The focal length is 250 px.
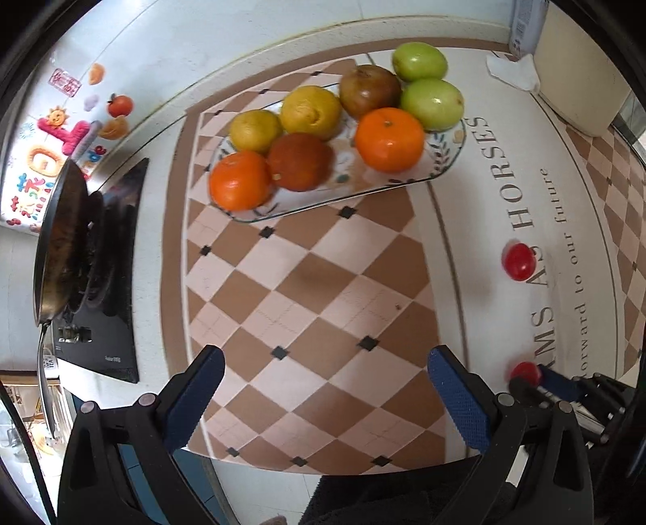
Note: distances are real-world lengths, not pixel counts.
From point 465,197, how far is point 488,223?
3.3 centimetres

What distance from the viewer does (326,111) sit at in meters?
0.19

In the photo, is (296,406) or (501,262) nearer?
(501,262)

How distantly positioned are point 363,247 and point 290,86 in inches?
10.51

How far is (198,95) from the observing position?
0.31m

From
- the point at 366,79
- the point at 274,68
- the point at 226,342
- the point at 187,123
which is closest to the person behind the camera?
the point at 366,79

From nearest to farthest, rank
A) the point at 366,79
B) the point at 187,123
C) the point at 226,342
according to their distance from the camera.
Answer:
the point at 366,79, the point at 226,342, the point at 187,123

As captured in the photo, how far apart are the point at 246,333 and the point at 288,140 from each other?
0.19 meters

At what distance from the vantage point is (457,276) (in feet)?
0.63

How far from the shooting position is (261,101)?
0.29 meters

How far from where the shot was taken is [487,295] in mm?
182

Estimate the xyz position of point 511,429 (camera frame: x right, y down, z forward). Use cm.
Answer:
(5.6, 4.7, 4.7)

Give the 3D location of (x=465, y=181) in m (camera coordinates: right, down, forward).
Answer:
(0.137, -0.090, 0.201)

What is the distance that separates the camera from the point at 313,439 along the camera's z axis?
0.658 feet

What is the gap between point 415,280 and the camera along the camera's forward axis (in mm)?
202

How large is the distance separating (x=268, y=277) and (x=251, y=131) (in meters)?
0.15

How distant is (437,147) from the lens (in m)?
0.20

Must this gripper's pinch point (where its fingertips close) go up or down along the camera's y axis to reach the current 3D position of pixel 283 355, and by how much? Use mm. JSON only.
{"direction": "down", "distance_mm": 42}

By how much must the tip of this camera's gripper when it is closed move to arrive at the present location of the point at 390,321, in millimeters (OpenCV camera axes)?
(56, 5, 71)

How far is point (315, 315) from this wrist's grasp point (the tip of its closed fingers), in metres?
0.09

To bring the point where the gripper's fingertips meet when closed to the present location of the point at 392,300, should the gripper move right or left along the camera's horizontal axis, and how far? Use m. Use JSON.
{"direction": "right", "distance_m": 0.058}

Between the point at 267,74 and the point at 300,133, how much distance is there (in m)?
0.23

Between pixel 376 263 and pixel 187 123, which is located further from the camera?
pixel 187 123

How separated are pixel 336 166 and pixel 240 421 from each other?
0.936 feet

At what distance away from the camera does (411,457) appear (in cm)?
17.4

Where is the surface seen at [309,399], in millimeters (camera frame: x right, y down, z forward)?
(-15, 116, 208)

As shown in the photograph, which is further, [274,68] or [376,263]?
[274,68]
